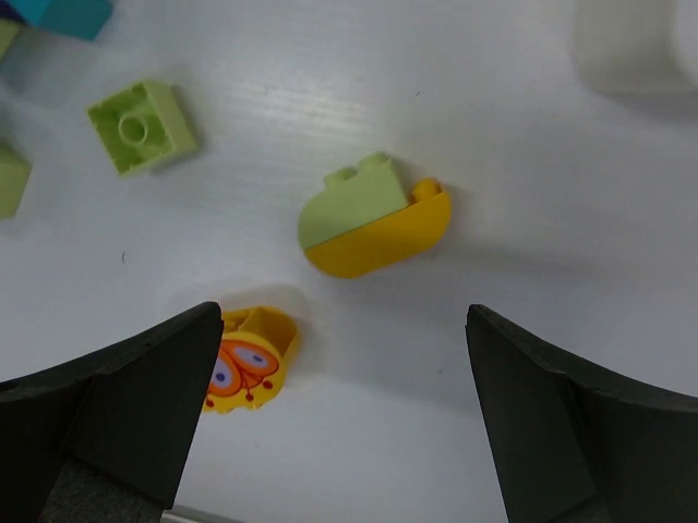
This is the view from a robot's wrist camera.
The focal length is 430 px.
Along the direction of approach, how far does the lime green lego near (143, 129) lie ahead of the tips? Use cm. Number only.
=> 8.1
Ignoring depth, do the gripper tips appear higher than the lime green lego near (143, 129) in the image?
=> no
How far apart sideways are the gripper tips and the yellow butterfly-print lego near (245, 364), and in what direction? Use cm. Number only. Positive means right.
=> -4.6
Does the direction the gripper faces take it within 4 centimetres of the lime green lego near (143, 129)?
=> no
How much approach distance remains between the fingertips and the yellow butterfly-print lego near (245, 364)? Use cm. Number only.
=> 0.8
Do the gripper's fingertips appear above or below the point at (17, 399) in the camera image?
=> above
